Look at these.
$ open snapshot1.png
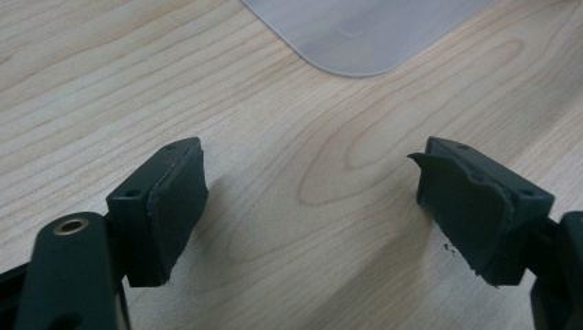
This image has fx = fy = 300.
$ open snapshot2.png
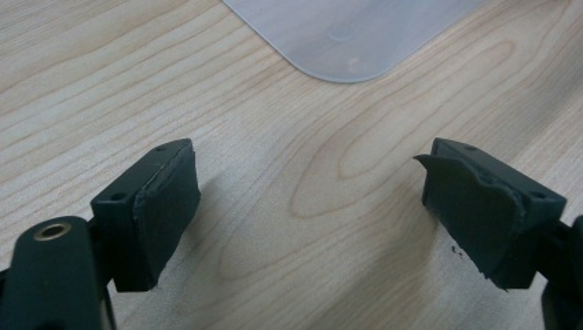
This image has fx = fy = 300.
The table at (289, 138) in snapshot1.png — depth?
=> 115 mm
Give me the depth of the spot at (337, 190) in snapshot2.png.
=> 105 mm
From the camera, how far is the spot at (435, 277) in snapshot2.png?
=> 94 mm
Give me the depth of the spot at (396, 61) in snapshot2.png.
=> 129 mm
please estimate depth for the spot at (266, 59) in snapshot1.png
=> 130 mm
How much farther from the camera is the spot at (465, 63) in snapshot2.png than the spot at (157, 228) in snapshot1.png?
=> 64 mm
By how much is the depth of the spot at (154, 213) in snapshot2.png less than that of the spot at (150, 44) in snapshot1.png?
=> 66 mm
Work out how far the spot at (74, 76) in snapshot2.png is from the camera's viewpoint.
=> 124 mm
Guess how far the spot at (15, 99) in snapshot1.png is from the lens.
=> 121 mm
